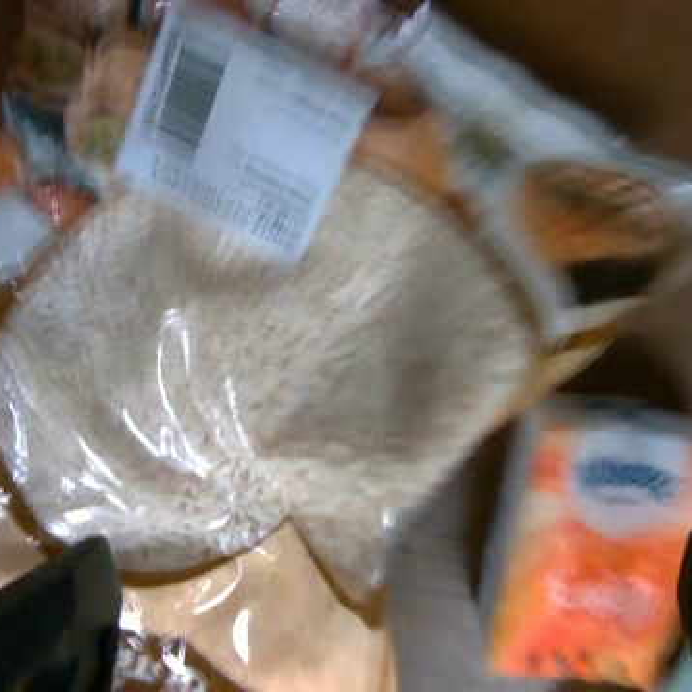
Which way along the left-right axis of the frame is the hand from the printed white label at 250,116? Answer: Right.
Is the barcode at 198,70 situated within 5 cm of the tips of the gripper's fingers, straight-line? Answer: Nope.
Does a forward translation of 3.5 cm leave the gripper's fingertips short of the point level with the printed white label at 250,116? Answer: Yep.
